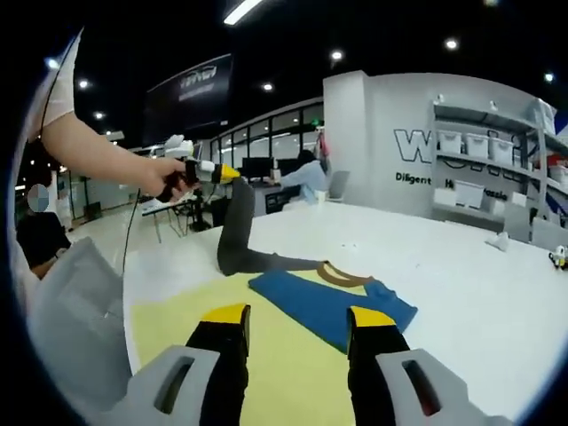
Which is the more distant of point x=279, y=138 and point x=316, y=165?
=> point x=279, y=138
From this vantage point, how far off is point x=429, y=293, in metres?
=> 0.30 metres
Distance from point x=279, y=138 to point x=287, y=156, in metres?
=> 0.58 metres
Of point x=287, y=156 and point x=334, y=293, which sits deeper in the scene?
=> point x=287, y=156
